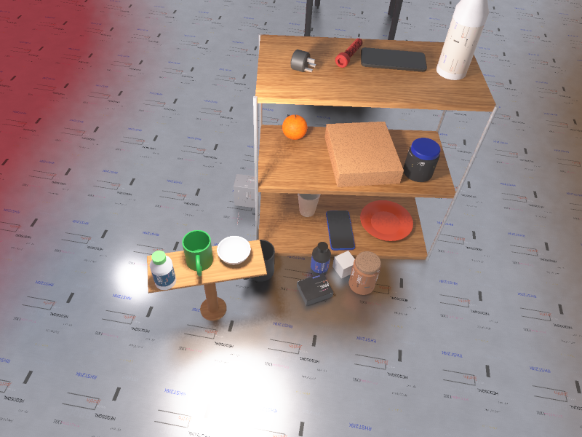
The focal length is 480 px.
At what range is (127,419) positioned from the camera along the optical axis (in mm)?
1136

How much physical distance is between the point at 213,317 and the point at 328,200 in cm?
55.1

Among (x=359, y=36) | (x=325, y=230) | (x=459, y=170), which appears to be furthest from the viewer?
(x=359, y=36)

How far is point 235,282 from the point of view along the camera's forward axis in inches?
54.80

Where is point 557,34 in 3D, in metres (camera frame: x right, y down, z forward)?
(1.336, -0.921, 2.401)

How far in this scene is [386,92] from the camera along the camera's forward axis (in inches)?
41.18

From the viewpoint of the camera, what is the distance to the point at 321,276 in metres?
1.385

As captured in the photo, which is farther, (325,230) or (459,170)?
(459,170)

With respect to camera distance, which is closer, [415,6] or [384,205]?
[384,205]

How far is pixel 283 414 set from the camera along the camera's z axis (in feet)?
3.802

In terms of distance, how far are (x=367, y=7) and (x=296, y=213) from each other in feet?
4.857

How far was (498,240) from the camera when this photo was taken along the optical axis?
5.036 feet

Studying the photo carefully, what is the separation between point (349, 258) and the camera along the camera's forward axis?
1.403 meters

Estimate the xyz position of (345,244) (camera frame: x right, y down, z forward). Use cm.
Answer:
(16.6, 7.9, 146.9)

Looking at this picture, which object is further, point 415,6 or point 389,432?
point 415,6

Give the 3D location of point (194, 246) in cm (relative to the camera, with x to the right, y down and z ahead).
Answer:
(-23.6, 6.9, 117.2)

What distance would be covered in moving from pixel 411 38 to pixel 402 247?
1292mm

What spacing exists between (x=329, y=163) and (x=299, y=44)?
0.319 meters

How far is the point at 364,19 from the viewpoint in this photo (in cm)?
241.3

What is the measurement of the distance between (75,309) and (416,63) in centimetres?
109.0

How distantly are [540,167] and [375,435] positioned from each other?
118.4cm

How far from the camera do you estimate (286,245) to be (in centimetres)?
146.6

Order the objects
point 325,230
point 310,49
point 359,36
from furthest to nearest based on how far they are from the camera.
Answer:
point 359,36 → point 325,230 → point 310,49
